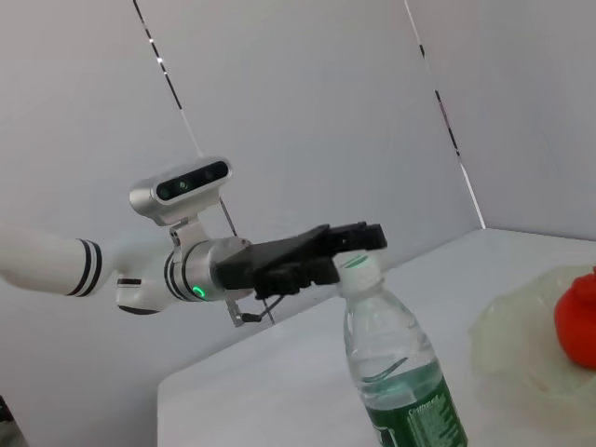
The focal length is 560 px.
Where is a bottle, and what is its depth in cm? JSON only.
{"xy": [396, 372], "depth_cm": 36.5}
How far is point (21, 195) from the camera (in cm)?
82.2
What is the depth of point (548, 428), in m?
0.42
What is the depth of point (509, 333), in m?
0.51
